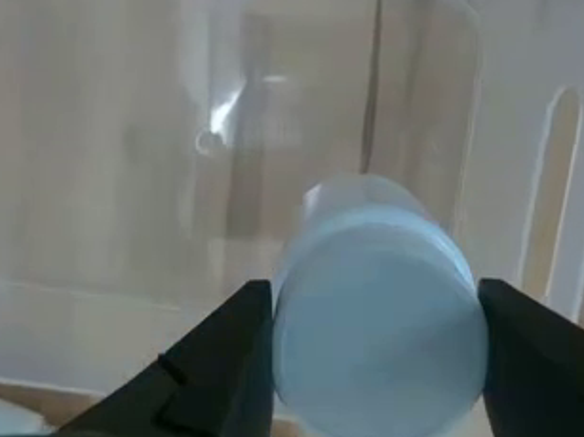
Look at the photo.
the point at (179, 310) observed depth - 22 cm
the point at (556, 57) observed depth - 20 cm
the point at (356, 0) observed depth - 20 cm
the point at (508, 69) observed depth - 20 cm
